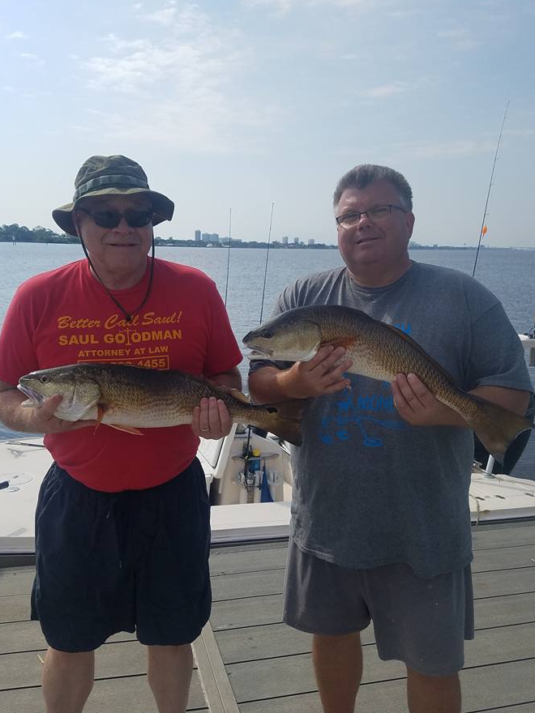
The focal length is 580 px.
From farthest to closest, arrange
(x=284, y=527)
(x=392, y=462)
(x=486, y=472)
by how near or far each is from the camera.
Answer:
(x=486, y=472) > (x=284, y=527) > (x=392, y=462)

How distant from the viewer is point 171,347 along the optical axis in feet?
8.62

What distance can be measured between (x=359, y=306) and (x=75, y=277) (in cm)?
127

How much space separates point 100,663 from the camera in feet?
10.7

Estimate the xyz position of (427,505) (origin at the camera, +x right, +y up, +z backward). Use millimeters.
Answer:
(656, -614, -2355)

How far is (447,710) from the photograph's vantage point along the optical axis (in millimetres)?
2301

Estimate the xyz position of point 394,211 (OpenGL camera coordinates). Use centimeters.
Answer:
(55, 63, -251)

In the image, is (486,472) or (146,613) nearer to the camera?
(146,613)

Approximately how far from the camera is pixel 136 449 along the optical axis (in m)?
2.53

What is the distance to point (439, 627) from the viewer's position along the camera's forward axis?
7.50 feet

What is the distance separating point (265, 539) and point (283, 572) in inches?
20.1

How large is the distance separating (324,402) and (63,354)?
1.17 m

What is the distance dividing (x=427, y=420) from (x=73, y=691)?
1.91 m

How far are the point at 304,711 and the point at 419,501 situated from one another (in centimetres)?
144

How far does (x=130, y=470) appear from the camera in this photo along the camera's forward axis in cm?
249

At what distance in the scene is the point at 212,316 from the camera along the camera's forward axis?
271cm

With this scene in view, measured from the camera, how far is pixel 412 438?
7.84ft

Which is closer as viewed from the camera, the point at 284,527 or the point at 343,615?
the point at 343,615

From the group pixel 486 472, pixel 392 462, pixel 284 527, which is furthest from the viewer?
pixel 486 472

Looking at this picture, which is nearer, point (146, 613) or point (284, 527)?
point (146, 613)

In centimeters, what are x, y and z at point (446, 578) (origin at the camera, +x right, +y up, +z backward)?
(73, -91, -233)

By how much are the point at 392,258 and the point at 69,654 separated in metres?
2.21

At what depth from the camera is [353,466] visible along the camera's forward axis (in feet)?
8.05
